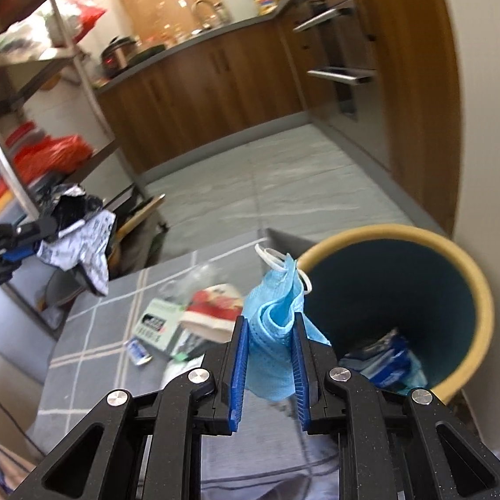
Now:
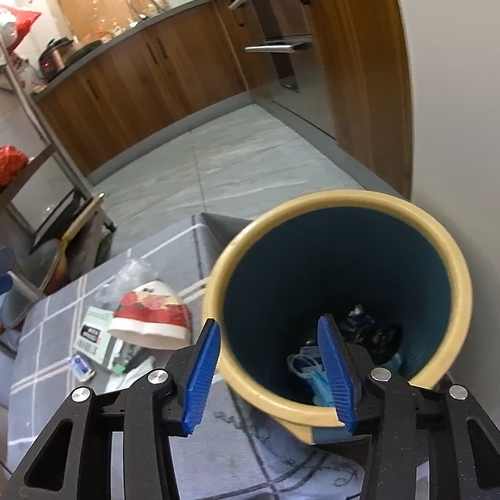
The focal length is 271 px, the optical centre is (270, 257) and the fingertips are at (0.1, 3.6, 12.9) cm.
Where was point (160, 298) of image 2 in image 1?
[229, 299]
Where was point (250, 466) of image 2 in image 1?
[294, 449]
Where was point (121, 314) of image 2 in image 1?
[192, 309]
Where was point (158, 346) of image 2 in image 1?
[223, 340]
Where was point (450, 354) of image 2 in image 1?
[465, 375]
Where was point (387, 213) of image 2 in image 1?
[428, 247]
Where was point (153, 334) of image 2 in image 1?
[222, 329]
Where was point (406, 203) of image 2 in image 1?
[445, 241]
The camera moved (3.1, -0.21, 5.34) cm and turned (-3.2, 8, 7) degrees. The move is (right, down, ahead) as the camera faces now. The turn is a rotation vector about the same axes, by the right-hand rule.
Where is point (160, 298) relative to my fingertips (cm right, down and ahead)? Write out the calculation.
Same point in image 1: (229, 299)
Lens distortion: too large to triangulate
Depth by eye ≈ 29.6 cm
Right of the camera ≈ -13.0 cm
Down from the camera ≈ 4.8 cm
From the fingertips = (right, down, depth) - fingertips = (-13.0, 4.8, 29.6) - (0.1, 3.6, 12.9) = (-13.1, 1.2, 16.7) cm
Between the fingers? no
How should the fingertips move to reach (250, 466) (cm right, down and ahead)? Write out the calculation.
Same point in image 1: (294, 449)
Lens distortion: too large to triangulate
Depth by eye ≈ 17.8 cm
Right of the camera ≈ -1.8 cm
Down from the camera ≈ 17.7 cm
From the fingertips = (right, down, depth) - fingertips = (-1.8, 17.7, 17.8) - (0.1, 3.6, 12.9) = (-1.9, 14.1, 4.9) cm
Between the fingers? no
